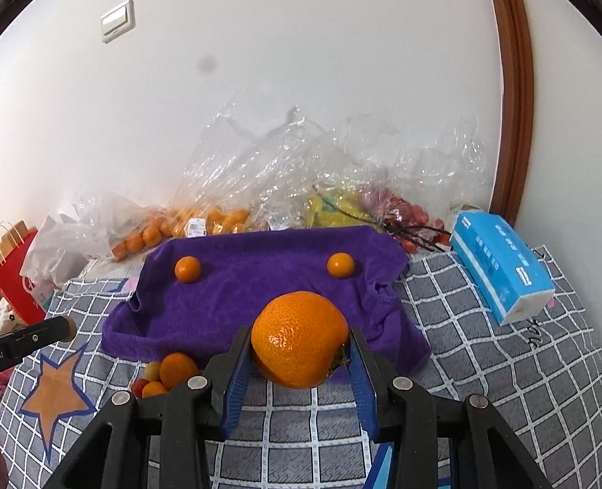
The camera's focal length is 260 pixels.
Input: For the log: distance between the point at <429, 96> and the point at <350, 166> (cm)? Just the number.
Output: 24.9
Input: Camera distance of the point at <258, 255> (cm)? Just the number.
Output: 39.1
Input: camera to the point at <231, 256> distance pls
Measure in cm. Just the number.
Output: 39.5
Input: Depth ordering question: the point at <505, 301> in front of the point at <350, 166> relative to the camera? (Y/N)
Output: Y
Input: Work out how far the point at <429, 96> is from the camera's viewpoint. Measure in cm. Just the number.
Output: 39.6
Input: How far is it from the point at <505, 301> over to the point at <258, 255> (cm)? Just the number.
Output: 33.9
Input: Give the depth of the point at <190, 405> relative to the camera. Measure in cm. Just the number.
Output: 5.9
